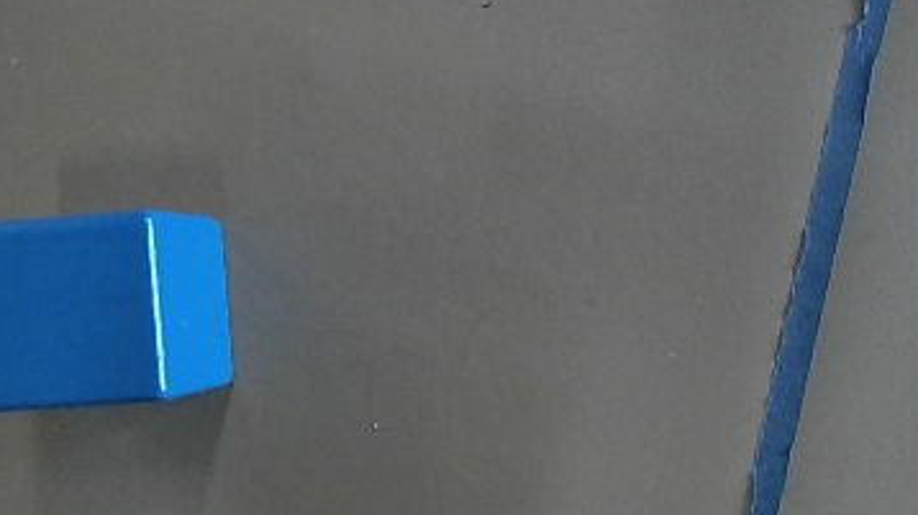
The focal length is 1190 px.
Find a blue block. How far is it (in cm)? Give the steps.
Position in the image: (98, 308)
Endpoints: (93, 216), (107, 400)
Size in pixels = sqrt((107 - 93)**2 + (400 - 216)**2) = 185 px
Actual size ~ 4.7 cm
Depth = focal length * actual size / size in pixels = 1190 * 4.7 / 185 = 30.2 cm
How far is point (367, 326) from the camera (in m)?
0.351
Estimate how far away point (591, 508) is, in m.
0.349
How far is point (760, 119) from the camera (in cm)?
34.3
